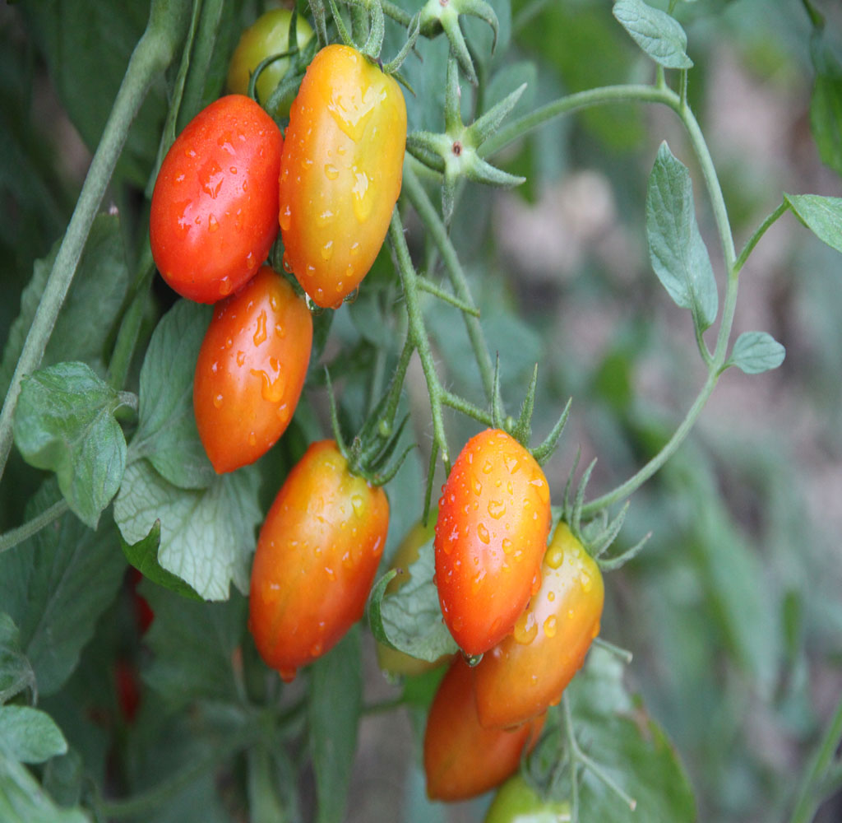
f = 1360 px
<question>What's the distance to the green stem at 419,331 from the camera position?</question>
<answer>27.7 cm.</answer>
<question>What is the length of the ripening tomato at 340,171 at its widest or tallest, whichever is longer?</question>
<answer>4.7 cm.</answer>
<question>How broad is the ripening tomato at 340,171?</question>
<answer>2.2 cm.</answer>
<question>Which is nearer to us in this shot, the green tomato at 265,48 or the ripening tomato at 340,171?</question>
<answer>The ripening tomato.</answer>
